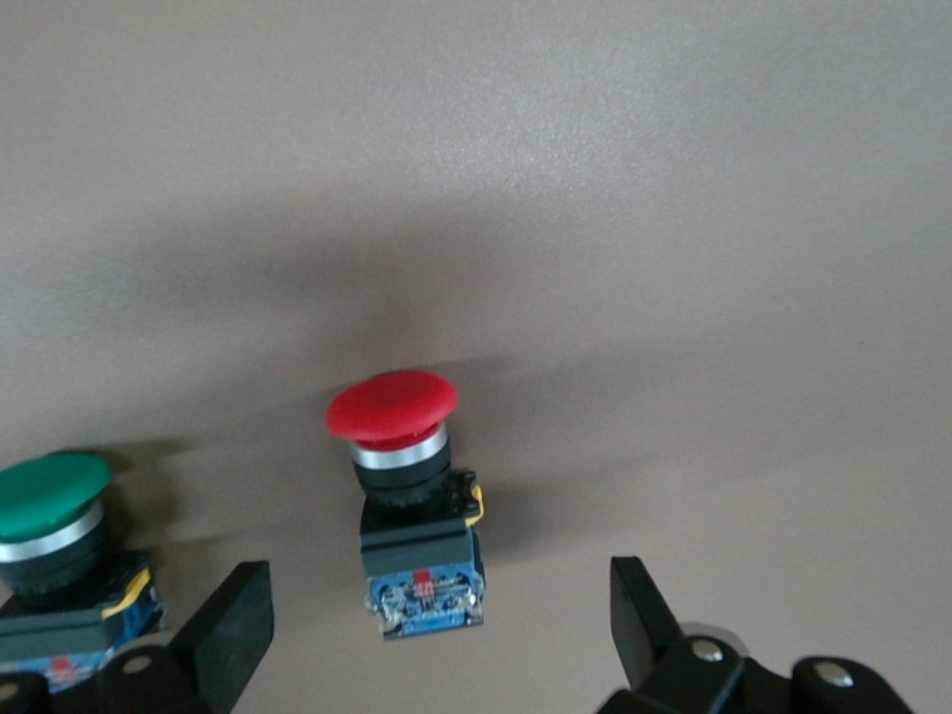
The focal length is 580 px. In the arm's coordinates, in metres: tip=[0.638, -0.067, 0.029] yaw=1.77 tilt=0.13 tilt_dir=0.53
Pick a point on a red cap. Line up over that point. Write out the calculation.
Red cap: at (394, 409)
Where the gripper would land: (441, 550)
Error right in the picture ~ -0.013 m
Error up in the picture ~ 0.043 m
Picture right, in the arm's axes = (cos(yaw), sin(yaw)) = (cos(1.77), sin(1.77)) = (-0.198, 0.980)
Picture up, in the arm's axes = (-sin(yaw), cos(yaw)) = (-0.980, -0.198)
Move = error right * picture right + error up * picture up = -0.013 * (-0.198, 0.980) + 0.043 * (-0.980, -0.198) = (-0.040, -0.021) m
New position = tip + move = (0.638, -0.067) + (-0.040, -0.021) = (0.598, -0.088) m
Length of the move = sqrt((-0.040)**2 + (-0.021)**2) = 0.045 m
Lined up already (within 0.02 m)? 0.045 >= 0.02, so no
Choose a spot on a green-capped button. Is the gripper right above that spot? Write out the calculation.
Green-capped button: at (48, 491)
Where the gripper would land: (441, 550)
Error right in the picture ~ -0.118 m
Error up in the picture ~ 0.019 m
Picture right, in the arm's axes = (cos(yaw), sin(yaw)) = (cos(1.77), sin(1.77)) = (-0.198, 0.980)
Picture up, in the arm's axes = (-sin(yaw), cos(yaw)) = (-0.980, -0.198)
Move = error right * picture right + error up * picture up = -0.118 * (-0.198, 0.980) + 0.019 * (-0.980, -0.198) = (0.005, -0.119) m
New position = tip + move = (0.638, -0.067) + (0.005, -0.119) = (0.643, -0.186) m
Length of the move = sqrt(0.005**2 + (-0.119)**2) = 0.119 m
Lined up (within 0.02 m)? 0.119 >= 0.02, so no
